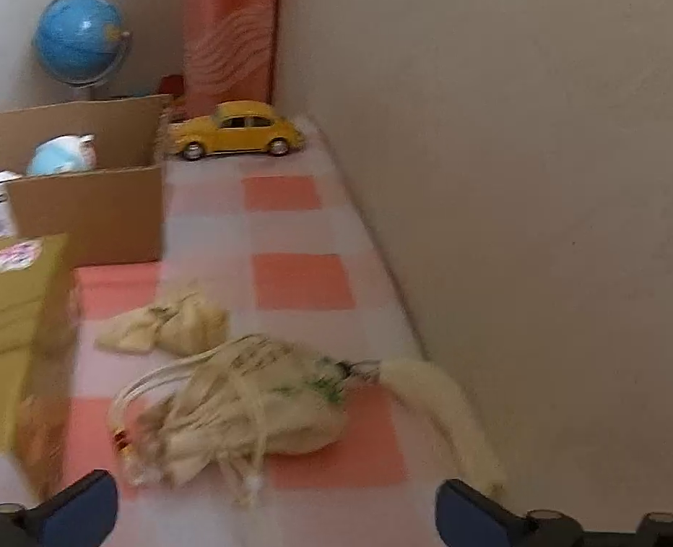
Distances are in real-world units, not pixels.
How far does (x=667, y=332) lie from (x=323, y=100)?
454 mm

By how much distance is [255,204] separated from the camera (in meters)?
0.385

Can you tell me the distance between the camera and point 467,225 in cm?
24.4

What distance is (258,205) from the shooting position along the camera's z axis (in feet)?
1.255

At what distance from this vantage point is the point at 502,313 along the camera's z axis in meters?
0.213

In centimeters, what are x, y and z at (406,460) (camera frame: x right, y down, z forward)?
(3.1, 7.8, 21.7)

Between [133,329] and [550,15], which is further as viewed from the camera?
[133,329]

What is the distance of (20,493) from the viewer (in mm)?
137

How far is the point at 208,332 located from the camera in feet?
0.786

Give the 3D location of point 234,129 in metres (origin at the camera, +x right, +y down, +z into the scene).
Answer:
(-0.085, -0.125, 0.447)

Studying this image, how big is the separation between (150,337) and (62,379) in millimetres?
53

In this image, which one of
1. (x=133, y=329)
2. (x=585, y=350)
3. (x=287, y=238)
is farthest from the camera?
(x=287, y=238)

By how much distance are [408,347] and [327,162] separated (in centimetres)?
23.1

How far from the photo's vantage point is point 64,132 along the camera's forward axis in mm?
368

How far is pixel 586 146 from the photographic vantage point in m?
0.159

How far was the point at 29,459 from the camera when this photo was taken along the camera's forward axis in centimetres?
14.7

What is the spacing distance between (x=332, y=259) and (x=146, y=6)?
3.515 feet

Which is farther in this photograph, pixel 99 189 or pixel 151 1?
pixel 151 1

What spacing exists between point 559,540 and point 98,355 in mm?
227

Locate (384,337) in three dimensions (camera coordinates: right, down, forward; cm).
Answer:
(2.5, 3.3, 28.2)

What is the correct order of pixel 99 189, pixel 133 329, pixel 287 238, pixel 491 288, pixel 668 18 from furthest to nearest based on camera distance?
pixel 287 238
pixel 99 189
pixel 133 329
pixel 491 288
pixel 668 18

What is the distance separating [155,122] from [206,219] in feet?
0.314

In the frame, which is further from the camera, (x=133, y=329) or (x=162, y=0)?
(x=162, y=0)
